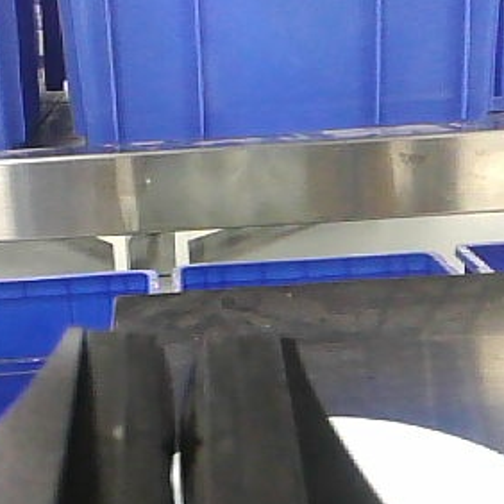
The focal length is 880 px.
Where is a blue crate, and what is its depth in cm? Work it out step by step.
Location: (320, 20)
Edge pixels: (65, 39), (496, 9)
Size in the image = sqrt((496 - 65)**2 + (39 - 9)**2) = 432 px
Actual size ~ 32.5 cm
Depth = focal length * actual size / size in the image = 880 * 32.5 / 432 = 66.2 cm
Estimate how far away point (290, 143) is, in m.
0.625
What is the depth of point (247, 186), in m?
0.630
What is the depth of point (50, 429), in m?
0.088
